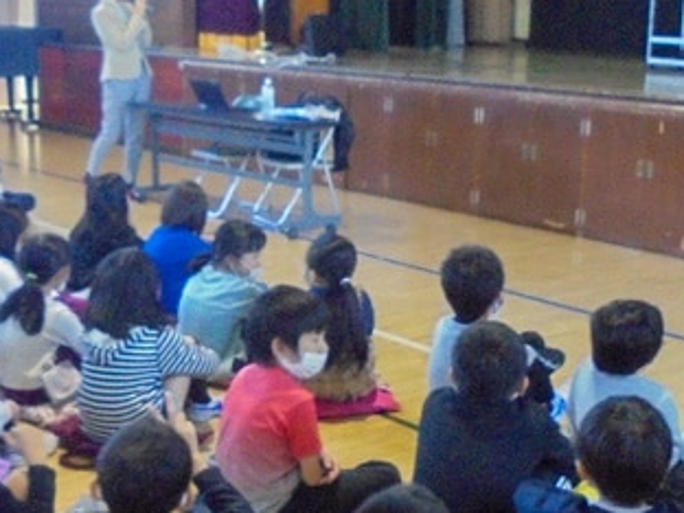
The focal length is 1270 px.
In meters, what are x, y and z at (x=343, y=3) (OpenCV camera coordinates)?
(0.01, -2.34, 11.90)

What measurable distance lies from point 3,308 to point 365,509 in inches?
96.9

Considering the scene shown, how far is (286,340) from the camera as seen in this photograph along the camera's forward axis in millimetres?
3174

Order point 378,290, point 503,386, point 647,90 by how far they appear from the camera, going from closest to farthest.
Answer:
point 503,386 → point 378,290 → point 647,90

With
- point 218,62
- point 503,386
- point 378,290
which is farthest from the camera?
point 218,62

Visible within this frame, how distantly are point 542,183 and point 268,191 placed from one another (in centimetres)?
178

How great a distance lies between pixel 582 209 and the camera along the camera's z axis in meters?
7.54

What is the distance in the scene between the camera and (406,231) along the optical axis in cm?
767

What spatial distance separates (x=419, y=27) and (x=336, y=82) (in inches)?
163

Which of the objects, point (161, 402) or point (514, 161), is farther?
point (514, 161)

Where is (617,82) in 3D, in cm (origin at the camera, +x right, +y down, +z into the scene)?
(179, -113, 839)

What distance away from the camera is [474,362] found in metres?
2.76

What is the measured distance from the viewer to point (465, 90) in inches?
323

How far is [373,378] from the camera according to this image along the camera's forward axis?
456cm

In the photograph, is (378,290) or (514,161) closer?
(378,290)

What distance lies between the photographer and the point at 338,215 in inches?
305

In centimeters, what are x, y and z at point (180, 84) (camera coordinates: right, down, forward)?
(-134, -142, 1061)

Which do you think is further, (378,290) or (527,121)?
(527,121)

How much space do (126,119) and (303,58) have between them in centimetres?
188

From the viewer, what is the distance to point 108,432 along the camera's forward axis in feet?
12.4

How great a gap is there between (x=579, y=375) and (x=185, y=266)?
1971 mm

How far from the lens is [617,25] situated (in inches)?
483

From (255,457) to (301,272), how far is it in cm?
324
